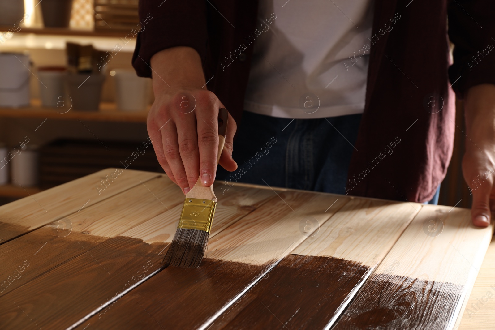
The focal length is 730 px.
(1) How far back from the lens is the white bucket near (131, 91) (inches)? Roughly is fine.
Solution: 89 in
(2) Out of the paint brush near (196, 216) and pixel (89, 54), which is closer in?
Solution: The paint brush near (196, 216)
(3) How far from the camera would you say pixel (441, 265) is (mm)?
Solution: 1011 mm
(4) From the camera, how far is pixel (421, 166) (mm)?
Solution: 1324 mm
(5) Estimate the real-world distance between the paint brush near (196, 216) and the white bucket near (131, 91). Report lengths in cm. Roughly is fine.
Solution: 129 cm
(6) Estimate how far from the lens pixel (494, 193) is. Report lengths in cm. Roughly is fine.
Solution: 122 cm
